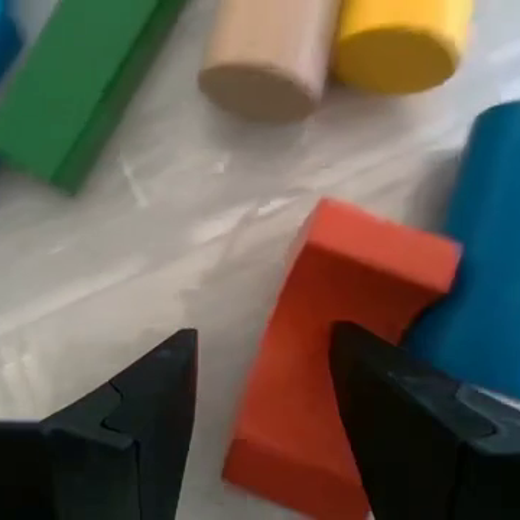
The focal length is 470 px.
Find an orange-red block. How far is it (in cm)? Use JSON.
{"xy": [302, 369], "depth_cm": 10.4}
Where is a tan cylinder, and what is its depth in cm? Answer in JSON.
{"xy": [266, 65], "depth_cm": 10.7}
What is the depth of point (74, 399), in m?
0.128
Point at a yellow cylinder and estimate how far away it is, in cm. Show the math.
Location: (396, 35)
Edge pixels: (335, 47), (465, 47)
Size in the image = 465 − 335 = 130 px
Actual size ≈ 2.9 cm
Distance = focal length × actual size / size in the image = 470 × 2.9 / 130 = 10.5 cm
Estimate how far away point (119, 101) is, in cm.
13.0
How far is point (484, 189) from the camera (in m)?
0.103
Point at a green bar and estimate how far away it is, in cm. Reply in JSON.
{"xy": [78, 87], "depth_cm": 12.1}
